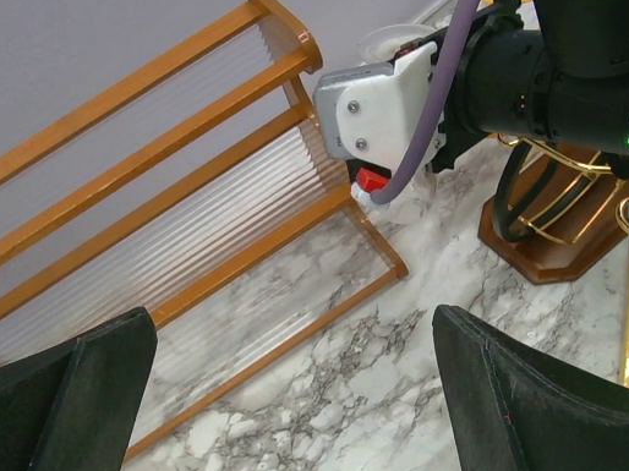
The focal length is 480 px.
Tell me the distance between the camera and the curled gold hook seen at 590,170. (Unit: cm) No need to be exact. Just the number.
32

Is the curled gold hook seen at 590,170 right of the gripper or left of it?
right

